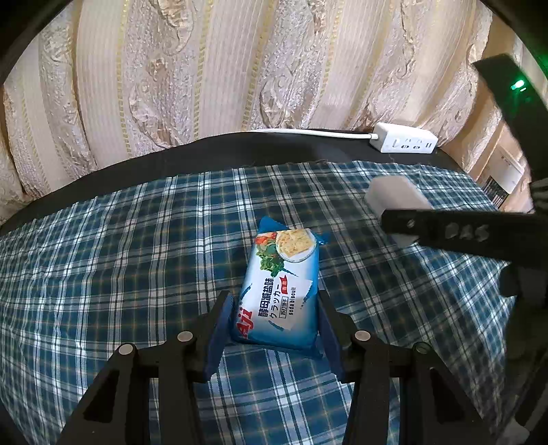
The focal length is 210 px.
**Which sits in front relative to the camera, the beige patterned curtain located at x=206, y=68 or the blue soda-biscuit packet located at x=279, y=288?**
The blue soda-biscuit packet

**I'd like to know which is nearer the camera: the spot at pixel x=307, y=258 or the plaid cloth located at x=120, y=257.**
The spot at pixel x=307, y=258

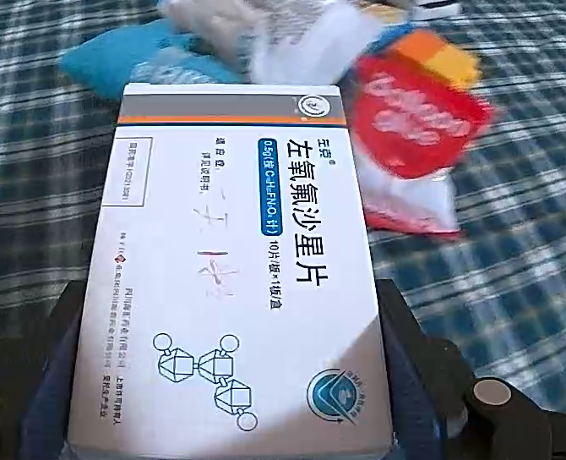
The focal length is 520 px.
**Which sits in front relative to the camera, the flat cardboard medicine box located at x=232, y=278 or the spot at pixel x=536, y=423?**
The spot at pixel x=536, y=423

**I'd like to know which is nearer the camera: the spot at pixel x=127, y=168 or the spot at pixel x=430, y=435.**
The spot at pixel x=430, y=435

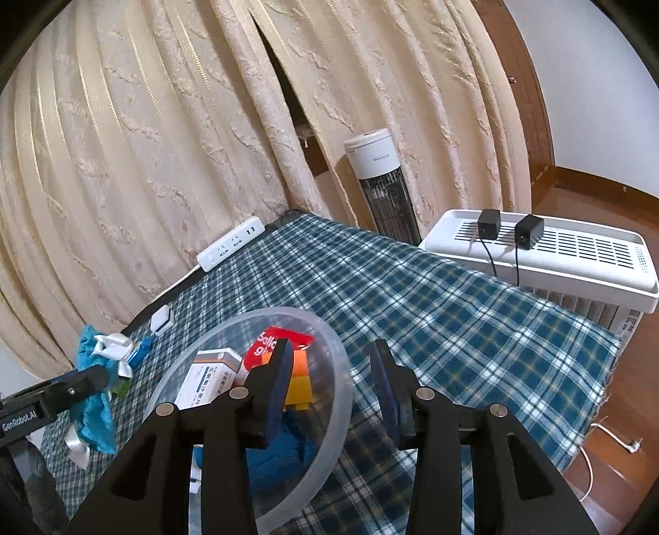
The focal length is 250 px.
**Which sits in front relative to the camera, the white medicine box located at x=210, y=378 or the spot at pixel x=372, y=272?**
The white medicine box located at x=210, y=378

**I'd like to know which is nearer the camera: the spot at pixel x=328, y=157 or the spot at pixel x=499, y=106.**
The spot at pixel x=328, y=157

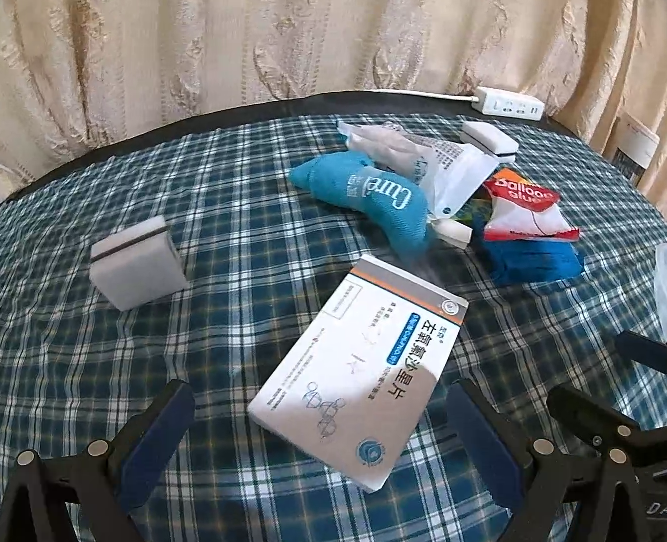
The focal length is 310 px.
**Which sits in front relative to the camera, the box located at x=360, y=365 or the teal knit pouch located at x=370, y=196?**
The box

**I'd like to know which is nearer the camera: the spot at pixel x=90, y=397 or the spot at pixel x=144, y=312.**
The spot at pixel x=90, y=397

